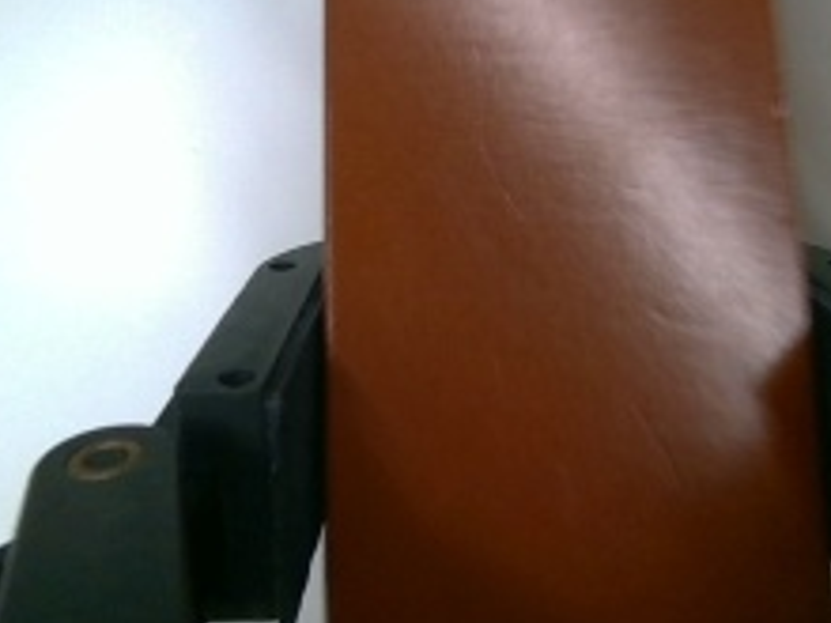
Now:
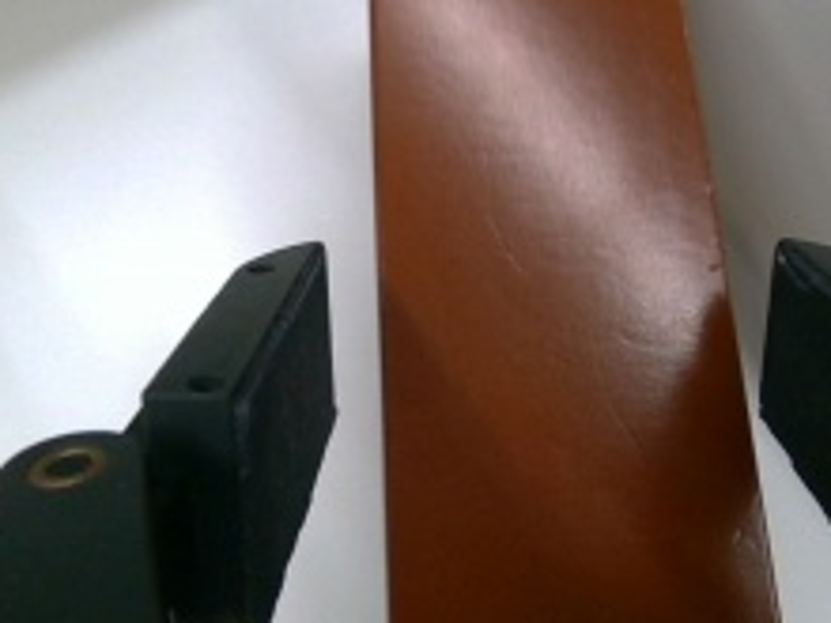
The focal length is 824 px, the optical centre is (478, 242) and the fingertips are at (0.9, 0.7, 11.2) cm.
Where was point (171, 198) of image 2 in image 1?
[90, 100]
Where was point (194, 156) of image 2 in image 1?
[119, 48]
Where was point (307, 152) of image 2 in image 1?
[256, 44]
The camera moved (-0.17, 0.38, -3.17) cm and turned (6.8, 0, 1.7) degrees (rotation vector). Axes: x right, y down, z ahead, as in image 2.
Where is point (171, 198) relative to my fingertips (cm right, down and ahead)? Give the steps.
Match in image 1: (90, 100)
Lens distortion: small
Corrected for the turn = (90, 100) rotated by (-6.8, 0, -1.7) degrees = (92, 210)
Disparity in x = 92 − 171 = -79 px
Pixels from centre = 92 − 478 = -386 px
Depth = (focal length × move right − pixels from centre × move ahead) / disparity = (824 × (-0.17) − (-386) × (-3.17)) / (-79) = (-140.08 − 1223.62) / (-79) = -1363.7 / (-79) = 17.3 cm
Right of the camera = (x − centre x) × depth / focal length = (171 − 478) × 17.3 / 824 = -6.4 cm
Down from the camera = (y − centre y) × depth / focal length = (198 − 242) × 17.3 / 824 = -0.9 cm
Offset = (right, down, depth) − fingertips = (-6.4, -0.9, 17.3) − (0.9, 0.7, 11.2) = (-7.3, -1.6, 6.1) cm
If I closed now, would that point be between the fingertips? no
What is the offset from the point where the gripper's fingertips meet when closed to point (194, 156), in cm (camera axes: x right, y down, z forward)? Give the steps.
Match in image 1: (119, 48)
Lens distortion: small
Corrected for the turn = (119, 48) rotated by (-6.8, 0, -1.7) degrees = (122, 159)
Disparity in x = 122 − 194 = -72 px
Pixels from centre = 122 − 478 = -356 px
Depth = (focal length × move right − pixels from centre × move ahead) / disparity = (824 × (-0.17) − (-356) × (-3.17)) / (-72) = (-140.08 − 1128.52) / (-72) = -1268.6 / (-72) = 17.6 cm
Right of the camera = (x − centre x) × depth / focal length = (194 − 478) × 17.6 / 824 = -6.1 cm
Down from the camera = (y − centre y) × depth / focal length = (156 − 242) × 17.6 / 824 = -1.8 cm
Offset = (right, down, depth) − fingertips = (-6.1, -1.8, 17.6) − (0.9, 0.7, 11.2) = (-7.0, -2.5, 6.4) cm
If I closed now, would that point be between the fingertips? no
